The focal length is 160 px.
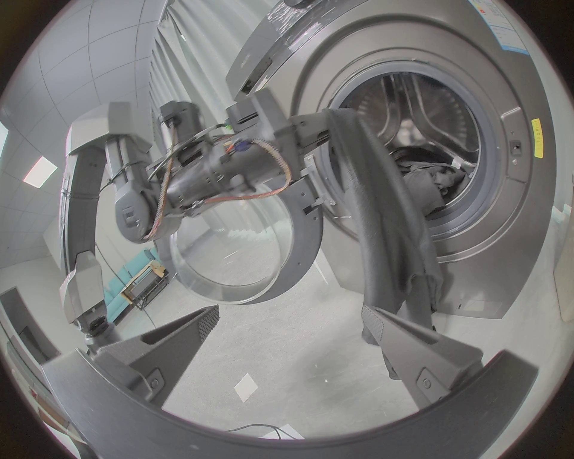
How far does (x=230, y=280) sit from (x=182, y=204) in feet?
1.057

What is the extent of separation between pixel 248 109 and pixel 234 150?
0.059 meters

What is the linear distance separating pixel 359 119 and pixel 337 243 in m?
0.354

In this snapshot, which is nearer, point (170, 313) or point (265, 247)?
point (265, 247)

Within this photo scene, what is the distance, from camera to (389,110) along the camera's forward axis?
33.8 centimetres

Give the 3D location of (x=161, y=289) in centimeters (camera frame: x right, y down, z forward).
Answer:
(-205.7, 98.3, 200.0)

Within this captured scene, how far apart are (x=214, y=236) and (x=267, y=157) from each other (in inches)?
11.17

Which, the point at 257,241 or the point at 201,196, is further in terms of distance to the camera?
the point at 257,241

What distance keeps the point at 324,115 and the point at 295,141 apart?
0.048 metres

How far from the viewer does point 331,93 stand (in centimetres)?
20.7

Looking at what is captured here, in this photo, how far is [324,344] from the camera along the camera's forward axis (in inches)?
17.80

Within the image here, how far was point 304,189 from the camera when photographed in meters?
0.333

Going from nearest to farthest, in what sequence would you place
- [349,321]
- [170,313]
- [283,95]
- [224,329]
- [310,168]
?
[283,95]
[310,168]
[349,321]
[224,329]
[170,313]

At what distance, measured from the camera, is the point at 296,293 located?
734mm

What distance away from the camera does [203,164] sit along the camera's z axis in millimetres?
126

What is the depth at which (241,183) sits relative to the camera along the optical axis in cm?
13.7

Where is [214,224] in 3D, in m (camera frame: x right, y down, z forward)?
(-0.168, -0.009, 0.338)

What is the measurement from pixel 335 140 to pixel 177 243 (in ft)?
1.299

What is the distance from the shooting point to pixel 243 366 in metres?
0.493

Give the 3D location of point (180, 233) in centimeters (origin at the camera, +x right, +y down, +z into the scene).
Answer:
(-25.4, 1.0, 32.4)

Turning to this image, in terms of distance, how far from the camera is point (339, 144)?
125mm

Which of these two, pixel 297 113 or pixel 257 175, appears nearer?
pixel 257 175

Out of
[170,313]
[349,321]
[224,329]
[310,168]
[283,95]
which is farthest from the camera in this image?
[170,313]
